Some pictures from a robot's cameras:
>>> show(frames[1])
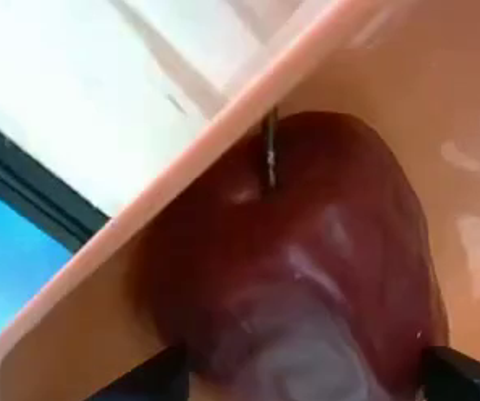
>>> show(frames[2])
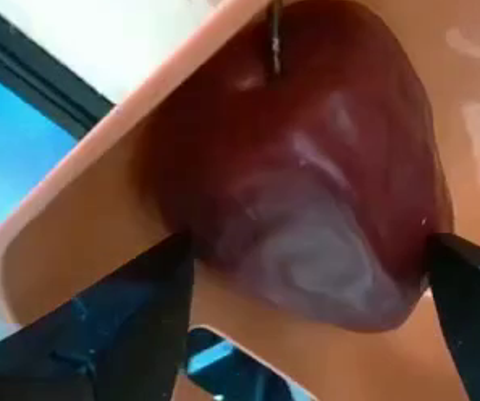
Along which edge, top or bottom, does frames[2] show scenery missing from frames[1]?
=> bottom
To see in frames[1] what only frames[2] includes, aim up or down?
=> down
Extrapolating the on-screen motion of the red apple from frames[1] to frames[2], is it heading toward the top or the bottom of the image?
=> the top
